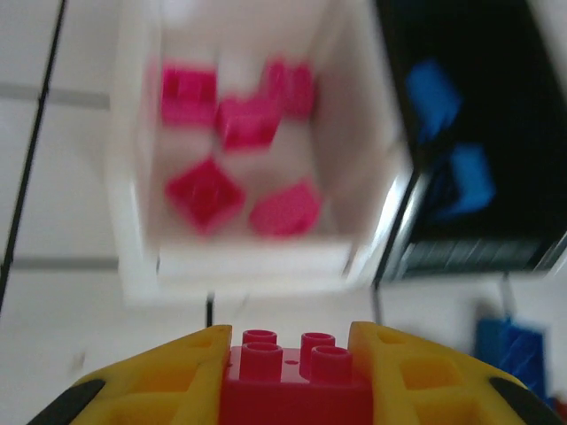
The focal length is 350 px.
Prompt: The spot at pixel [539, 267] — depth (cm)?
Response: 20.8 cm.

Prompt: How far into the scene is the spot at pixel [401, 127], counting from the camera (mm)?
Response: 160 mm.

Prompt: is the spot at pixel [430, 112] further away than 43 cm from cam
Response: Nope.

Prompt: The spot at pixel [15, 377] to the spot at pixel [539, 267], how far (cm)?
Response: 28.3 cm.

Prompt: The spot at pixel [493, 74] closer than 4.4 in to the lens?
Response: Nope.

